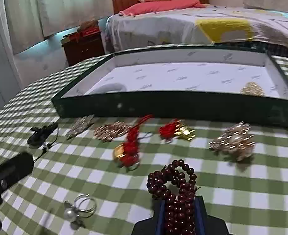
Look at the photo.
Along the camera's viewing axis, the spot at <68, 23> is 206 cm out.
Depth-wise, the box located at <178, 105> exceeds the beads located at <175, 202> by 10 cm.
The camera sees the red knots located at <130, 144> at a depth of 18 cm.
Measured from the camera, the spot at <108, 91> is 32 cm away.
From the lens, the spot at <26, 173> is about 12 cm away.
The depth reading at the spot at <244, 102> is 17 cm.
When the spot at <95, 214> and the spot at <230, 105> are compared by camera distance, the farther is the spot at <230, 105>.
